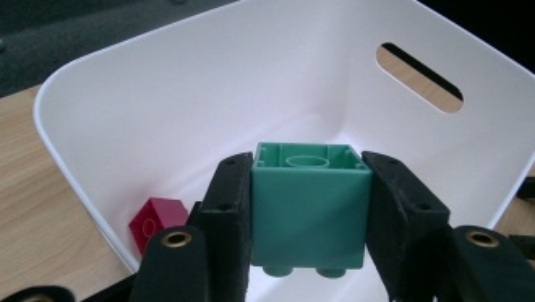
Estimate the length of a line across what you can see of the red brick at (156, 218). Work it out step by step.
True size ≈ 4.2 cm
Endpoints: (131, 236), (180, 202)
Size in pixels = √((180 − 131)² + (236 − 202)²) = 60 px
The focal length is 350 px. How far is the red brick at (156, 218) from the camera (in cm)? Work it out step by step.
Distance = focal length × true size / size in pixels = 350 × 4.2 / 60 = 24.5 cm
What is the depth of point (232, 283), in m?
0.08
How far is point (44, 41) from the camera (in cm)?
127.6
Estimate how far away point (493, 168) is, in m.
0.24
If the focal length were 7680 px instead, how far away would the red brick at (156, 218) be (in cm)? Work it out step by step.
Distance = focal length × true size / size in pixels = 7680 × 4.2 / 60 = 537.6 cm
